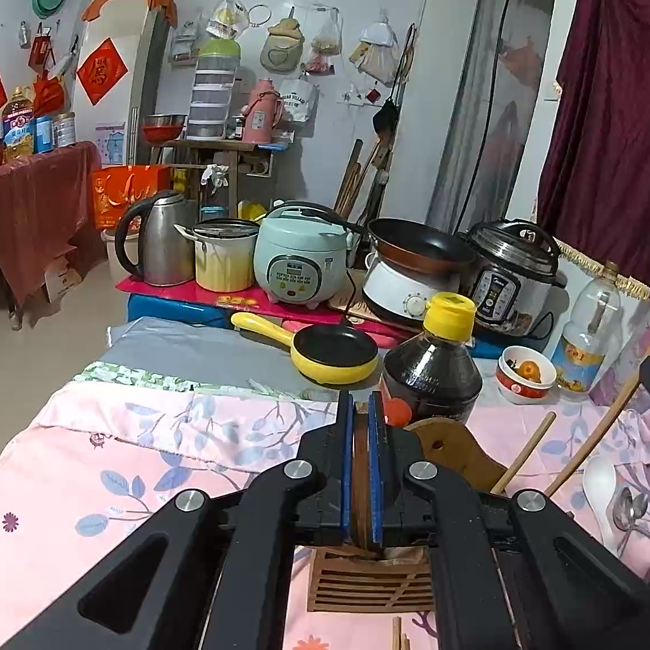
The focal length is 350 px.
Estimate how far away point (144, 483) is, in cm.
29.8
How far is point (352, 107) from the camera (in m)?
1.877
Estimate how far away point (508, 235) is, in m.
0.793
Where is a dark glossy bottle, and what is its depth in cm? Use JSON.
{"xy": [431, 371], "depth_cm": 22.8}
